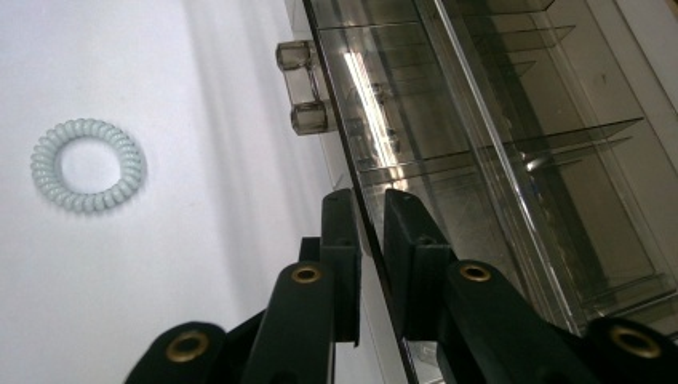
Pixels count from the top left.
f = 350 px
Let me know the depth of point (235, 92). Approx. 212 mm
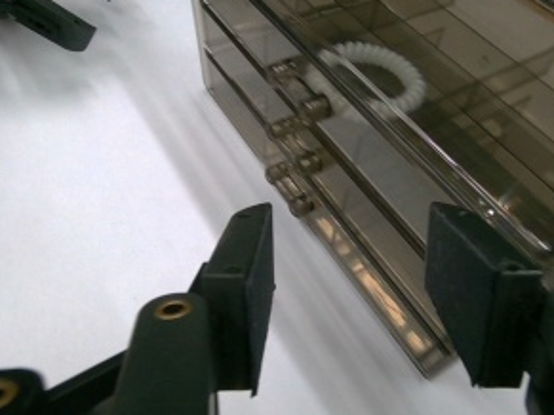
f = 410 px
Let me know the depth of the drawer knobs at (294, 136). Approx. 199 mm
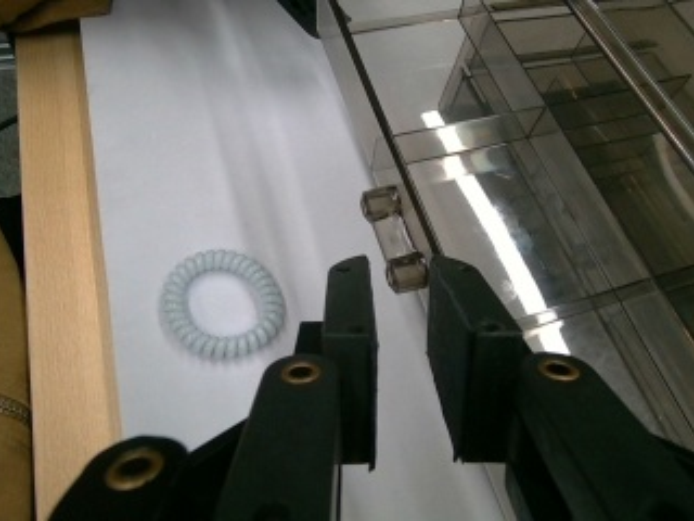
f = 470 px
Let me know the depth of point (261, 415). Approx. 62 mm
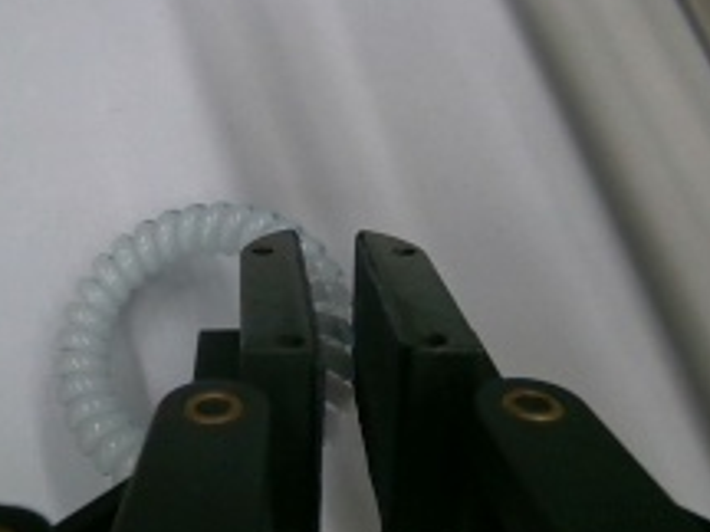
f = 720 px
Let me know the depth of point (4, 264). Approx. 129 mm
